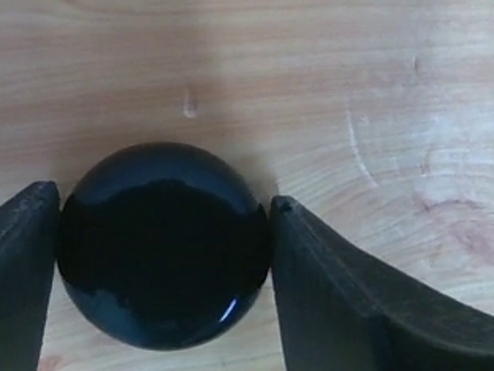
Does the glossy black round charging case at <162, 243> measure over 8.4 cm across? no
Considering only horizontal position, should the glossy black round charging case at <162, 243> be moved right or left to be centred in the frame? right
